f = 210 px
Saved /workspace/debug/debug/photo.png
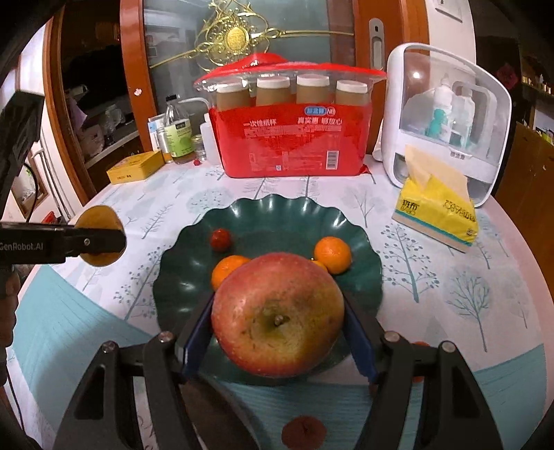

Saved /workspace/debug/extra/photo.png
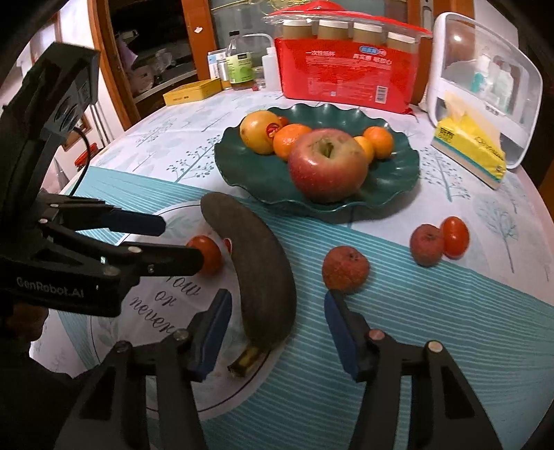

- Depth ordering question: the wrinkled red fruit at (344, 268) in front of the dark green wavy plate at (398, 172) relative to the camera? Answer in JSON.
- {"result": true}
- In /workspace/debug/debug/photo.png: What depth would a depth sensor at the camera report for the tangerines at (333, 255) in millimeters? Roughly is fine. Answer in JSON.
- {"result_mm": 197}
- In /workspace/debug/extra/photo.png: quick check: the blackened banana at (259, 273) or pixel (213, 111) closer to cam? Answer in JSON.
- {"result": "blackened banana at (259, 273)"}
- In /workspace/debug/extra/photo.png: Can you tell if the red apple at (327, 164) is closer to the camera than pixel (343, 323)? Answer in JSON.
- {"result": false}
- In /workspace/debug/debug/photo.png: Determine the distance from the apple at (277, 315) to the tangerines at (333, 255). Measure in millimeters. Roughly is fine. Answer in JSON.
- {"result_mm": 126}
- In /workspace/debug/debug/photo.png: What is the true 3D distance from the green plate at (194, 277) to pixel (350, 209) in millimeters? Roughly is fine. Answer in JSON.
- {"result_mm": 241}
